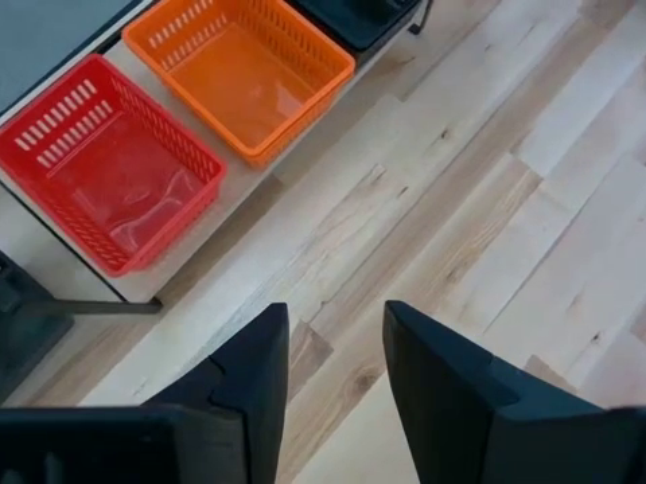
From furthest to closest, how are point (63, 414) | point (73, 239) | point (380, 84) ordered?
point (380, 84), point (73, 239), point (63, 414)

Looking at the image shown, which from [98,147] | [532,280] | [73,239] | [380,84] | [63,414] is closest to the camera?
[63,414]

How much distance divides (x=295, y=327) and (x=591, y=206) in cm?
31.0

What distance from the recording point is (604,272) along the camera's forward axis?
0.421 m

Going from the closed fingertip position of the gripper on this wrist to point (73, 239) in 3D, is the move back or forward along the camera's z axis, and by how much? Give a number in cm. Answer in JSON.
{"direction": "forward", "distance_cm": 17.8}

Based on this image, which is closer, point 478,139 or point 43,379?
point 43,379

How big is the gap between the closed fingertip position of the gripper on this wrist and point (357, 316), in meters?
0.290

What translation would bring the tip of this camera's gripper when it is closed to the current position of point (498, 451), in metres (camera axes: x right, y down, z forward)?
(0.020, 0.007, -0.051)

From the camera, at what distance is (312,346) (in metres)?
0.385

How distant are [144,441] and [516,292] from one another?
0.422m

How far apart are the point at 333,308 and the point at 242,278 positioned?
0.284 feet

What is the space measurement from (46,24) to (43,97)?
57.49 inches

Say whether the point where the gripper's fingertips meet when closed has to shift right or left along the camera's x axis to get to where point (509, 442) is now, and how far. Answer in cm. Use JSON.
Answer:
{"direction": "right", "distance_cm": 2.1}

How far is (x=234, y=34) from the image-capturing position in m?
0.404

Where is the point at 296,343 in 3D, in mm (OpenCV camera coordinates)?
(-24, 90, 385)

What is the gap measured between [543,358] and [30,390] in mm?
450

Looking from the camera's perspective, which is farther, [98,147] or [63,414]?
[98,147]

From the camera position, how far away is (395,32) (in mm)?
389

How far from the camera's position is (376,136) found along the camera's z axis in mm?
445

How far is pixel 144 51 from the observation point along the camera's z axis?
0.352m

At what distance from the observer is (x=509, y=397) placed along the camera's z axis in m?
0.062

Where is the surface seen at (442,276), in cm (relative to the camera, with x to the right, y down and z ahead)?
(10.9, 3.2, 41.0)

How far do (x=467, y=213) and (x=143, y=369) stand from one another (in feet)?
1.090

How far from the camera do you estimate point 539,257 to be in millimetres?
421

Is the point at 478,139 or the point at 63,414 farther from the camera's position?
the point at 478,139

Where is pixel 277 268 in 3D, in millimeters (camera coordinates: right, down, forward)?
(-42, 24, 402)

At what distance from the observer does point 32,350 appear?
364mm
